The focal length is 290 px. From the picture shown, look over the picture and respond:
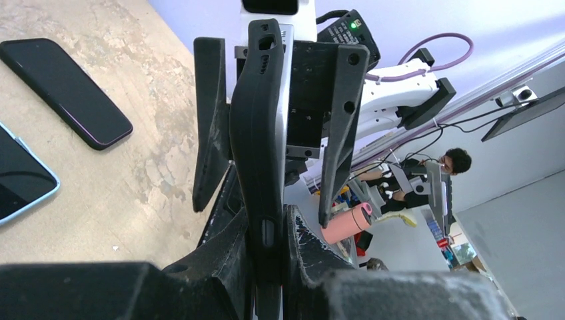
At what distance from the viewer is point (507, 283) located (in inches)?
97.61

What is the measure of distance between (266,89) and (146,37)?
623 mm

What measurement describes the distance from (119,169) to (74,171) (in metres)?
0.056

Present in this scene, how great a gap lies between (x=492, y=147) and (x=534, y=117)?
2.234 metres

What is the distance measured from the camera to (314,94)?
0.219 metres

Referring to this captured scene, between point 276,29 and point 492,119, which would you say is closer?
point 276,29

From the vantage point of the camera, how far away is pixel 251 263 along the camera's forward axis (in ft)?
0.336

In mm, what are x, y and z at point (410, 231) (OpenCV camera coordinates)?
(1197, 661, 2767)

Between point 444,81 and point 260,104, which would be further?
point 444,81

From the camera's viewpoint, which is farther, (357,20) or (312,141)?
(357,20)

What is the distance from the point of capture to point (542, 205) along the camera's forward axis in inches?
109.21

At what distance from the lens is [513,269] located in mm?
2538

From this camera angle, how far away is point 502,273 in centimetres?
255.1

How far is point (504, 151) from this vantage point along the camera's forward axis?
267.3 centimetres

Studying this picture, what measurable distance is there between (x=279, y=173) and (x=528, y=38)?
89.8cm

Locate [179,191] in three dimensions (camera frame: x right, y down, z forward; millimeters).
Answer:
(-168, 44, 449)

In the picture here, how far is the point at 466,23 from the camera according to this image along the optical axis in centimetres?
67.6
